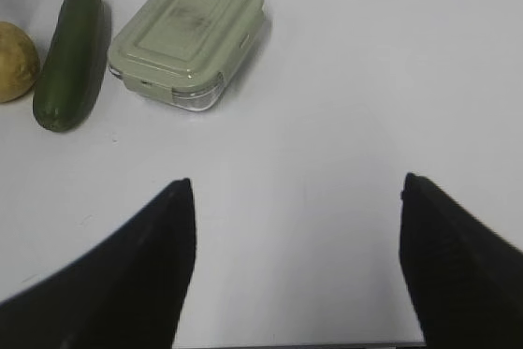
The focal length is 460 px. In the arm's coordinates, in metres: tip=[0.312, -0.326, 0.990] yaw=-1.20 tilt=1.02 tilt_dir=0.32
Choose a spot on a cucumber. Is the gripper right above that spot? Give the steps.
Cucumber: at (67, 87)
Where the gripper would land: (266, 345)
Offset right in the image ≈ -0.177 m
Offset up in the image ≈ 0.204 m
Image right, in the arm's axes = (cos(yaw), sin(yaw)) = (cos(-1.20), sin(-1.20)) = (0.362, -0.932)
Image up, in the arm's axes = (-sin(yaw), cos(yaw)) = (0.932, 0.362)
Move = offset right × image right + offset up × image up = -0.177 × (0.362, -0.932) + 0.204 × (0.932, 0.362) = (0.126, 0.239) m
New position = tip + move = (0.312, -0.326) + (0.126, 0.239) = (0.438, -0.087) m
Length of the move = √(0.126² + 0.239²) = 0.270 m
Lined up (within 0.02 m)? 0.270 ≥ 0.02, so no
